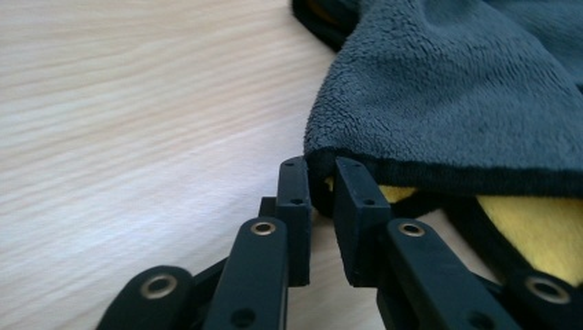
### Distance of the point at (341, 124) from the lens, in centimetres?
10.6 cm

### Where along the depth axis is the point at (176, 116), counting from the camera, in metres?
0.139 m

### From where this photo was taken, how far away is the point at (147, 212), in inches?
4.5 in

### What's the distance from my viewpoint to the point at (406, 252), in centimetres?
6.2 cm

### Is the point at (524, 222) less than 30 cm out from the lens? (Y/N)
Y

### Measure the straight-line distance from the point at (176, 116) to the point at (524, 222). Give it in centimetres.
15.8 cm

